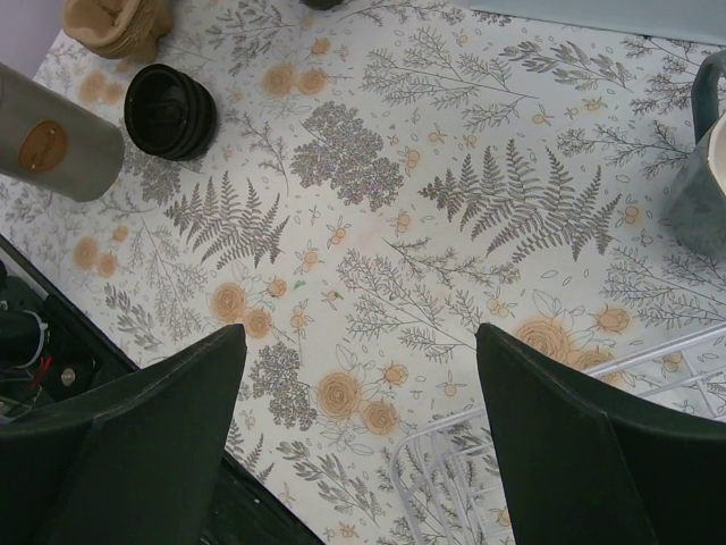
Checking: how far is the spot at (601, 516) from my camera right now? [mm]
About 71 mm.
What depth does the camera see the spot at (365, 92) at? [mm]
About 430 mm.
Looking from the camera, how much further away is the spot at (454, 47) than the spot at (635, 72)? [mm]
About 56 mm.
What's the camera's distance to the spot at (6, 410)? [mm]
About 524 mm.
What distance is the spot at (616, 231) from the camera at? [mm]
About 337 mm.
